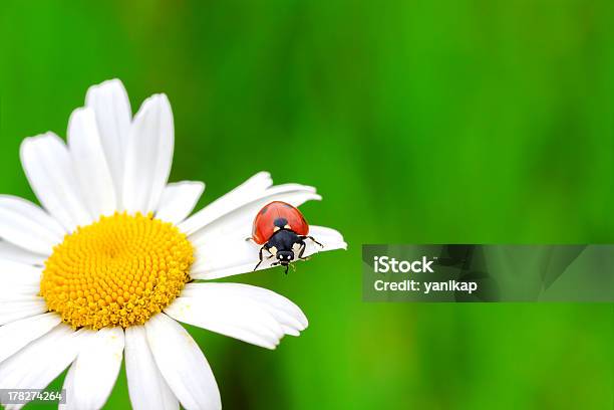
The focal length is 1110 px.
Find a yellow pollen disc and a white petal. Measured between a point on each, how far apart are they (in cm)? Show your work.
Yellow pollen disc: at (116, 271), depth ≈ 10.6 cm
White petal: at (248, 253), depth ≈ 10.7 cm
Offset across the image ≈ 1.3 cm
Depth offset = 10.7 - 10.6 = 0.1 cm
Straight-line distance = √(offset across the image² + depth offset²) = √(1.3² + 0.1²) = 1.3 cm
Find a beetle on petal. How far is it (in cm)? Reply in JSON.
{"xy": [281, 233], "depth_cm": 10.4}
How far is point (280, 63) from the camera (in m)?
0.150
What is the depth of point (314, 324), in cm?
13.0
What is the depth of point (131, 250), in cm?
10.8
